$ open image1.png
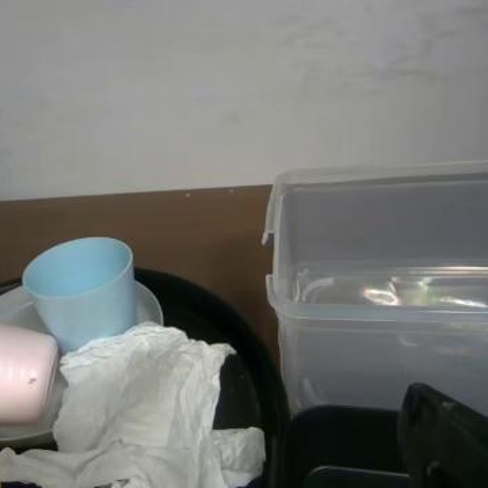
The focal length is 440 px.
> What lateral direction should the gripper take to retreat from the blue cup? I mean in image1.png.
right
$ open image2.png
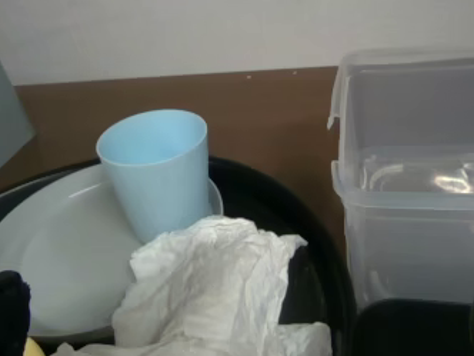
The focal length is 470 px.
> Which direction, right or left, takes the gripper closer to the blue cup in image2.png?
left
